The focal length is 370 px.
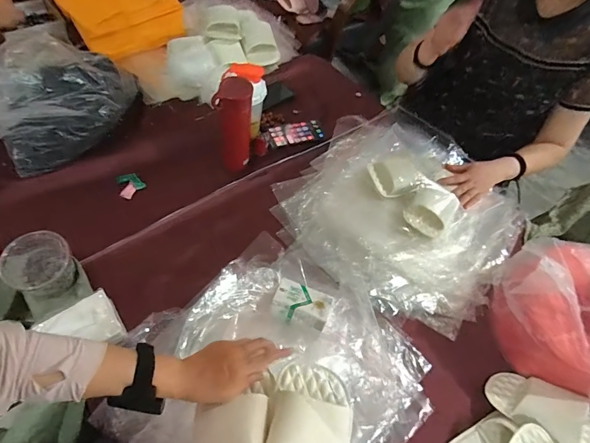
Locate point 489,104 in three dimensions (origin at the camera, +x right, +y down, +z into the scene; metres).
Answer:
(0.487, -0.289, 0.992)

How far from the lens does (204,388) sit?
0.436 meters

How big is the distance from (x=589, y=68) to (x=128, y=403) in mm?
1109

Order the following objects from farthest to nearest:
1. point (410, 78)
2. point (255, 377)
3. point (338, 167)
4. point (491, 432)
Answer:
point (410, 78) > point (338, 167) > point (491, 432) > point (255, 377)

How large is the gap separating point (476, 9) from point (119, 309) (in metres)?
0.908

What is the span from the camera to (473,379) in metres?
0.694

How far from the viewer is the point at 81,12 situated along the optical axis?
3.542ft

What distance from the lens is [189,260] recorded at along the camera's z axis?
0.752 m

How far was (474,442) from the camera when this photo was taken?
625mm

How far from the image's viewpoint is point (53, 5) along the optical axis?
3.354ft

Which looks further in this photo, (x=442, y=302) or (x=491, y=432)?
(x=442, y=302)

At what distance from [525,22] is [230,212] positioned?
0.781 m

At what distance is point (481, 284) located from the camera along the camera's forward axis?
0.761 m

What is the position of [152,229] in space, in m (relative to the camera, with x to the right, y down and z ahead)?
(-0.297, 0.018, 0.752)

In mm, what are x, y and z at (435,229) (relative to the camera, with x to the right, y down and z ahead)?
(298, 20, 815)

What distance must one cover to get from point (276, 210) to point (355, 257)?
0.656 feet

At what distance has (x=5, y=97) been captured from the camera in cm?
75.4

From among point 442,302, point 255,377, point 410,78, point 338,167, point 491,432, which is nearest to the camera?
point 255,377

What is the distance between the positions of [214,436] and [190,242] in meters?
0.418

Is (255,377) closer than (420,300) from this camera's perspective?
Yes

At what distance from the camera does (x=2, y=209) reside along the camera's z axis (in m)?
0.723

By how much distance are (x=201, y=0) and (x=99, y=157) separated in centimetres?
66.4
